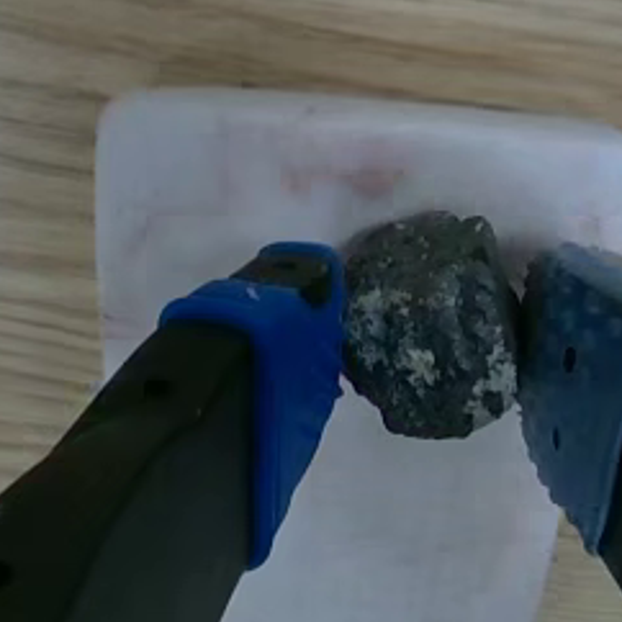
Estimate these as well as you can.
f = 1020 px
Taking the white streak plate at column 260, row 170 as reference, the dark speckled mineral appears on the right side in the photo.
For the dark speckled mineral versus the white streak plate at column 260, row 170 in the camera frame, the vertical direction is down.
